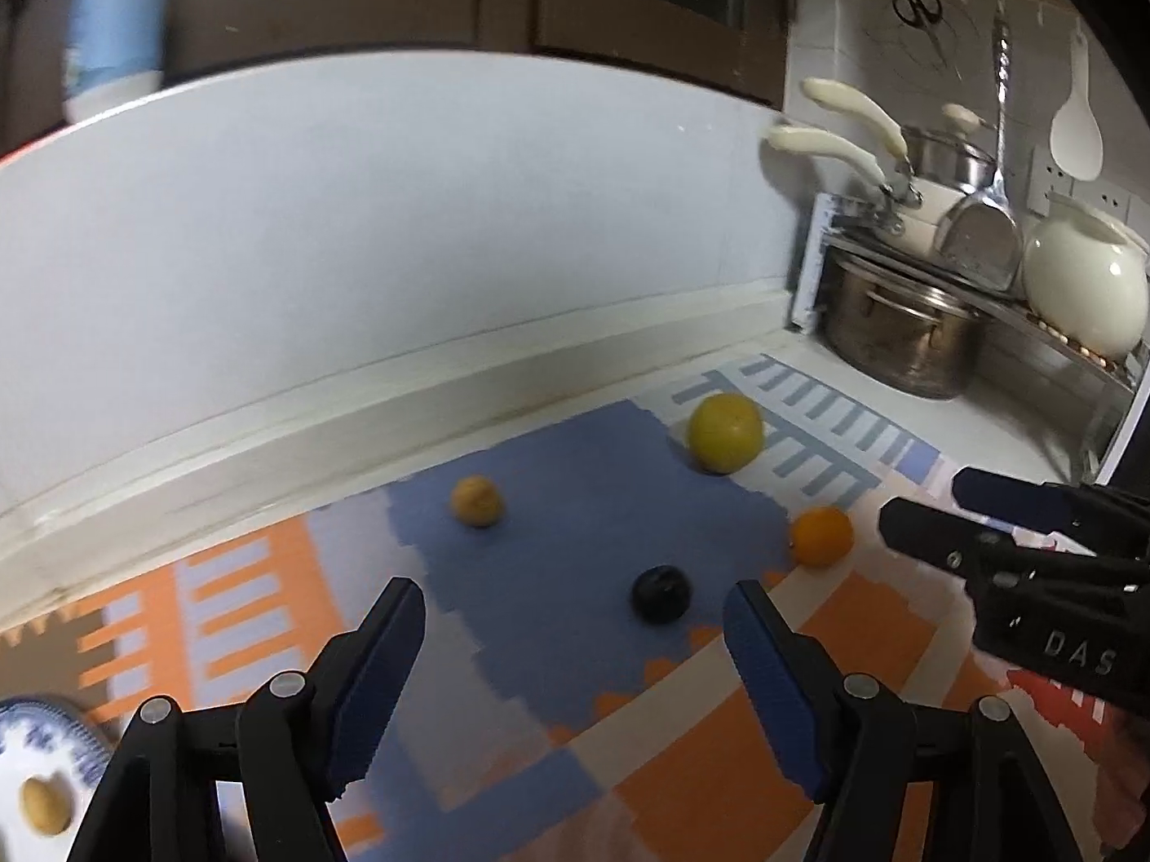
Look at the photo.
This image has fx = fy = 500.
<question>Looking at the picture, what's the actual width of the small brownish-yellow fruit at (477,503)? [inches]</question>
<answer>1.0 in</answer>
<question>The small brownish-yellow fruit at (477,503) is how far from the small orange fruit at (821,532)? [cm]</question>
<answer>18.0 cm</answer>
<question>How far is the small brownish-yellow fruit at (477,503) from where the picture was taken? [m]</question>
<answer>0.254 m</answer>
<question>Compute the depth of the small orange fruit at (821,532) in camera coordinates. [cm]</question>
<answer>23.7 cm</answer>
